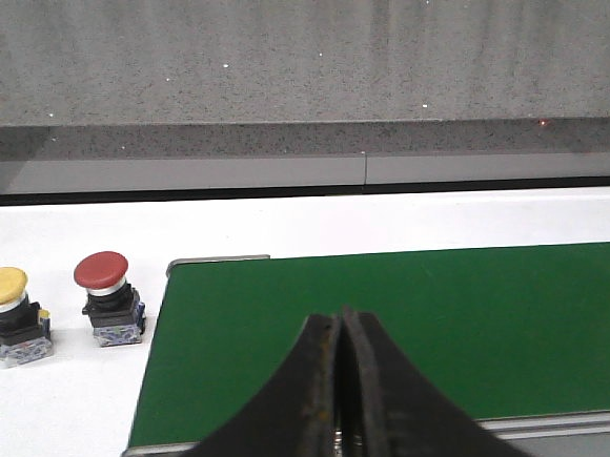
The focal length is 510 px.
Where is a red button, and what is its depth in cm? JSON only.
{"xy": [103, 271], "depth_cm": 39.0}
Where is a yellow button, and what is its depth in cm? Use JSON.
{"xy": [12, 285], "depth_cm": 37.9}
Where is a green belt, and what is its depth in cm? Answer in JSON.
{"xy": [473, 327], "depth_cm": 35.4}
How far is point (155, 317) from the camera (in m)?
0.453
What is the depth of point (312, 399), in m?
0.078
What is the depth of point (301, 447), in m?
0.064
